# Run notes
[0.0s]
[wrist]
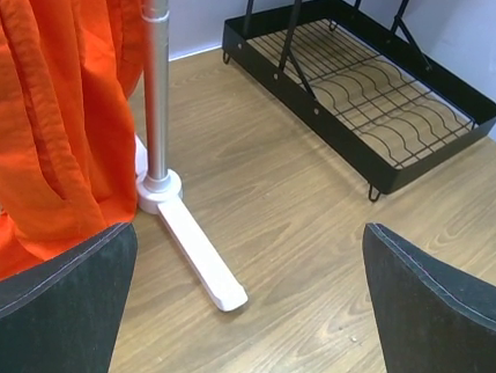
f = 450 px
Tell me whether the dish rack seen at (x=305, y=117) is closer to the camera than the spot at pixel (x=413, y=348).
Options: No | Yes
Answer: No
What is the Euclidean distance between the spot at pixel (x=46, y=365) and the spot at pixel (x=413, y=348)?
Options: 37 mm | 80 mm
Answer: 80 mm
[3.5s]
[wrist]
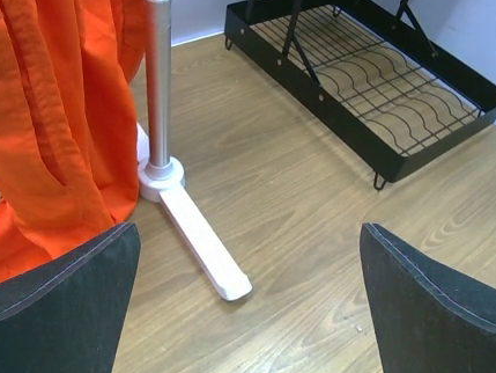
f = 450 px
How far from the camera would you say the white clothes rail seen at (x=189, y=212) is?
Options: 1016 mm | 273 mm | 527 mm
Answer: 527 mm
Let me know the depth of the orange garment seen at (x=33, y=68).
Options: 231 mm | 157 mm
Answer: 231 mm
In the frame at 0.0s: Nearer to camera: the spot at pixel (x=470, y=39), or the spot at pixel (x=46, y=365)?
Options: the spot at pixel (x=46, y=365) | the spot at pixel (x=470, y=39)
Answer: the spot at pixel (x=46, y=365)
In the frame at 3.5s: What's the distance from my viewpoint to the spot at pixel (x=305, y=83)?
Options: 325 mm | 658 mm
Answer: 658 mm
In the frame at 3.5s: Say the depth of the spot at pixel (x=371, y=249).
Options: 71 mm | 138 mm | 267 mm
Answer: 138 mm
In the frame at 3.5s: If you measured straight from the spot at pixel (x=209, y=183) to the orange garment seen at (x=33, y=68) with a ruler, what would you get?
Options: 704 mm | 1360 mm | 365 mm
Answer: 365 mm
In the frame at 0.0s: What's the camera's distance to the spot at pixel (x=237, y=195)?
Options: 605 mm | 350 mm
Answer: 605 mm
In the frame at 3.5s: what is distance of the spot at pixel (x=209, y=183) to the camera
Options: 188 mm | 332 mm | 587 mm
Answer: 587 mm
